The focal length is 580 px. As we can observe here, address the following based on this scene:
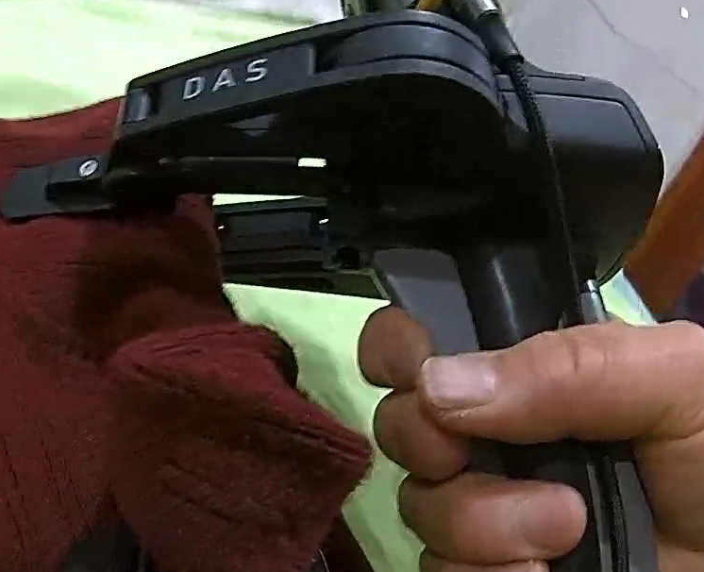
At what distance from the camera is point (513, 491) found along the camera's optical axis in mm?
118

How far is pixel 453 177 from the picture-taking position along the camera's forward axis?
12.6cm

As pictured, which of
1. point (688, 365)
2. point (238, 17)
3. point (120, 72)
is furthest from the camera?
point (238, 17)

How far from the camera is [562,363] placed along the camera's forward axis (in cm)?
10.9

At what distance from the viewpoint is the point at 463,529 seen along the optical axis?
0.12 meters

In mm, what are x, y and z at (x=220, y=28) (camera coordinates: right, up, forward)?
(-112, 247, 507)

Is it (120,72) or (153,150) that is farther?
(120,72)

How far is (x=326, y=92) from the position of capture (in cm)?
10.9

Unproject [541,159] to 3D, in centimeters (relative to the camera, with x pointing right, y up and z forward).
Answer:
(4.1, 2.7, 11.7)

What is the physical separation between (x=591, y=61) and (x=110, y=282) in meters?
1.79

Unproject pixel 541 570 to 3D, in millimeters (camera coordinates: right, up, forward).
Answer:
(46, -61, 115)

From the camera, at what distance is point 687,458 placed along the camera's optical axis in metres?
0.11

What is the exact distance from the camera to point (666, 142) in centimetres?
170.9

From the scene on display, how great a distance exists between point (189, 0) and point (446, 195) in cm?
49.5

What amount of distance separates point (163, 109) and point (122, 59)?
311 mm

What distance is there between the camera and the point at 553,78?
12.2 cm

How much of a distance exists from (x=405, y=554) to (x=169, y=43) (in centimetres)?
41.4

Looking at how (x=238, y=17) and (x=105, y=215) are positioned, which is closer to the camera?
(x=105, y=215)

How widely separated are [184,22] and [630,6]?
1.55 metres

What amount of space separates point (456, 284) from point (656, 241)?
2.00 m

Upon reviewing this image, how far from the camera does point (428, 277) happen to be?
139mm

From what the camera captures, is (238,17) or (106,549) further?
(238,17)

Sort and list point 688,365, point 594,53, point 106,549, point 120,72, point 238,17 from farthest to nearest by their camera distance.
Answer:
point 594,53 > point 238,17 > point 120,72 > point 688,365 > point 106,549
